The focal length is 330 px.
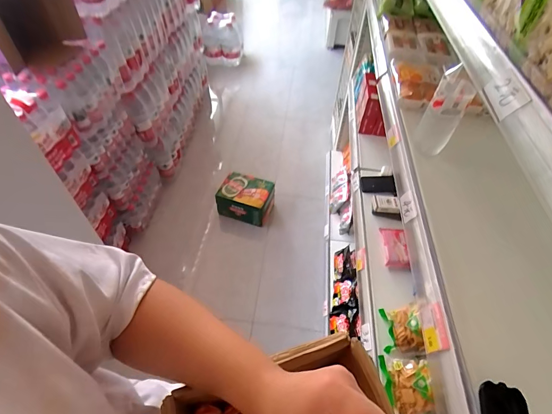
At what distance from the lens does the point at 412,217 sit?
0.630 metres

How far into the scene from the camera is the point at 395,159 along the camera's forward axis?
766 mm

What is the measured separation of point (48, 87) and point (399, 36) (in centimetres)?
116.7

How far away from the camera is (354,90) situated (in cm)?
154.2

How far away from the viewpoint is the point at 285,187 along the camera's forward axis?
211.9 cm

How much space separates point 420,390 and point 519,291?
300mm

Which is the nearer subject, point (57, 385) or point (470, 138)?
point (57, 385)

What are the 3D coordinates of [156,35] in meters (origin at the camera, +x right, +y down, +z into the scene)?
(-0.584, -0.846, 1.600)

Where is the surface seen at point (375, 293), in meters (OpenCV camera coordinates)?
(0.287, 0.249, 0.936)

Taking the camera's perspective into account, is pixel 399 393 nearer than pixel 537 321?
No

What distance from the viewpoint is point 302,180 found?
81.27 inches

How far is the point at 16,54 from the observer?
1.017 m

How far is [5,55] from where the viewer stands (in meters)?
1.009

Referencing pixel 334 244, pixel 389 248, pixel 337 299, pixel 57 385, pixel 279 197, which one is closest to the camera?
pixel 57 385

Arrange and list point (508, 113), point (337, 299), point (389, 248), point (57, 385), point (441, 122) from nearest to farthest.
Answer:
point (57, 385)
point (508, 113)
point (441, 122)
point (389, 248)
point (337, 299)

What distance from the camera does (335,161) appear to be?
79.51 inches

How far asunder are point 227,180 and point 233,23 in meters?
1.500

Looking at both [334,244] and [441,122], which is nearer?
[441,122]

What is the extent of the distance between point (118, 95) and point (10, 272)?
1311 mm

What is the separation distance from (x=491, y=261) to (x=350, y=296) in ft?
2.323

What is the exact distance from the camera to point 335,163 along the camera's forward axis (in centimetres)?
202.8

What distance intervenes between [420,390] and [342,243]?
0.868 meters

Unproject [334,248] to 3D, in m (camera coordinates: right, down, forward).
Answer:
(0.287, 0.201, 1.591)
